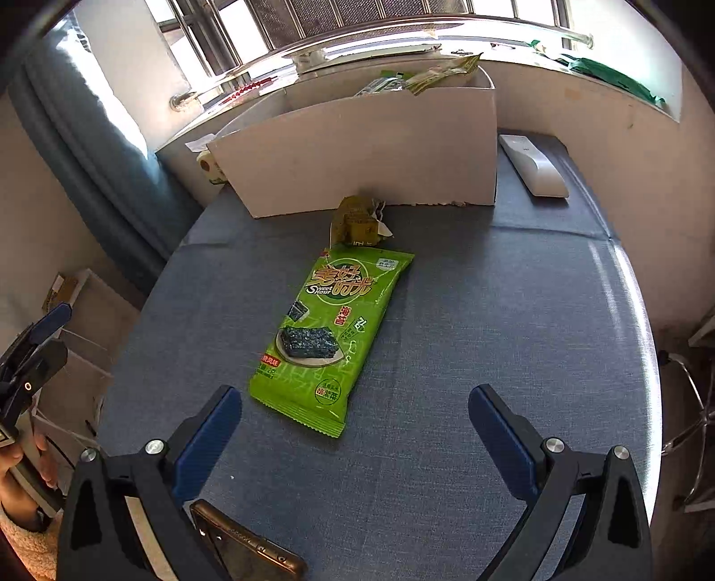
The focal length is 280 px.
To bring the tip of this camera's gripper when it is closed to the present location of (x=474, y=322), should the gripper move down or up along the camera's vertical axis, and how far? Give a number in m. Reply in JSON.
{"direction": "up", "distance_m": 0.027}

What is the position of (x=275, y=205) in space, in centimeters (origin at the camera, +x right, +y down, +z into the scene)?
(-9.0, -12.2, 29.8)

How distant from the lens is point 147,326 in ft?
0.921

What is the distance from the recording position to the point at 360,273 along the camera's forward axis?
0.209m

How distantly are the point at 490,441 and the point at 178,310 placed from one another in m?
0.320

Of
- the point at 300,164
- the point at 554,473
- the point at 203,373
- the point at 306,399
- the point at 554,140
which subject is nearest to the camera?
the point at 554,473

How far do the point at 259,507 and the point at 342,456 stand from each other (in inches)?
2.87

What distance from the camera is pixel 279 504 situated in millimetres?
145

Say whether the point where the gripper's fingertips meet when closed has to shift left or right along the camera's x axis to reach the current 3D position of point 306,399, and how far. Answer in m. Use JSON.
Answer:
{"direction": "left", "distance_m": 0.030}

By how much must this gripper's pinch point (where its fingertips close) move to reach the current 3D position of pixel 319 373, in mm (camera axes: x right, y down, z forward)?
(-23, 5, 46)

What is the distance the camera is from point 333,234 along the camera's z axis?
0.721ft

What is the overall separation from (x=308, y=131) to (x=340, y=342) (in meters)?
0.185

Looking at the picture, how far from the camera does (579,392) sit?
0.128 meters

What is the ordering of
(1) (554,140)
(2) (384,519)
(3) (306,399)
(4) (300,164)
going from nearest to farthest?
1. (2) (384,519)
2. (3) (306,399)
3. (4) (300,164)
4. (1) (554,140)

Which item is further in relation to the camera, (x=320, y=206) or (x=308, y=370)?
(x=320, y=206)

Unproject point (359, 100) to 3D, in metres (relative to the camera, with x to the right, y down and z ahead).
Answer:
(0.006, -0.166, 0.174)

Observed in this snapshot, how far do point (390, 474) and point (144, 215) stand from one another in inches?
28.95

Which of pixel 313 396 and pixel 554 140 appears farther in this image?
pixel 554 140

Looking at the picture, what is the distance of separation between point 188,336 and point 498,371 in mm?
279

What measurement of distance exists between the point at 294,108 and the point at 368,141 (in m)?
0.256

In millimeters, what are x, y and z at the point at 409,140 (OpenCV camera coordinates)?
(48, -142, 197)

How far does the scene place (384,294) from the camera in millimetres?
193

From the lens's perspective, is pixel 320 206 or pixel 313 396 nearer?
pixel 313 396

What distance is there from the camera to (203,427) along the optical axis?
7.6 centimetres

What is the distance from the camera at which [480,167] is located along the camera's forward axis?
19.9 centimetres

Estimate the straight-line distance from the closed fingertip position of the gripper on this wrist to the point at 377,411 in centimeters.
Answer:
4.8

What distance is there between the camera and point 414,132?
0.620 ft
